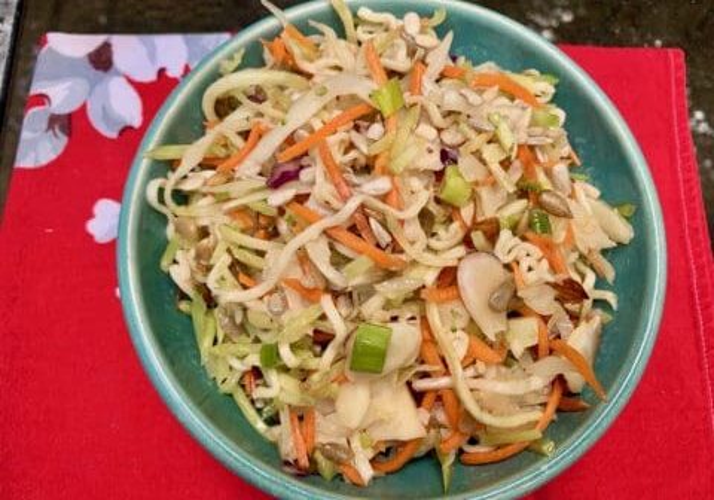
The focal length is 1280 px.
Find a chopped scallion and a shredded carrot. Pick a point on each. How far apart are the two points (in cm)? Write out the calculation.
Chopped scallion: at (369, 348), depth ≈ 44.6 cm
Shredded carrot: at (350, 240), depth ≈ 45.7 cm
Offset across the image ≈ 3.8 cm
Depth offset = 45.7 − 44.6 = 1.1 cm
Straight-line distance = √(offset across the image² + depth offset²) = √(3.8² + 1.1²) = 4.0 cm
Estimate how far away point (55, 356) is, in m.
0.550
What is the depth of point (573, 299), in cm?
47.9
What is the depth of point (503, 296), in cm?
46.4
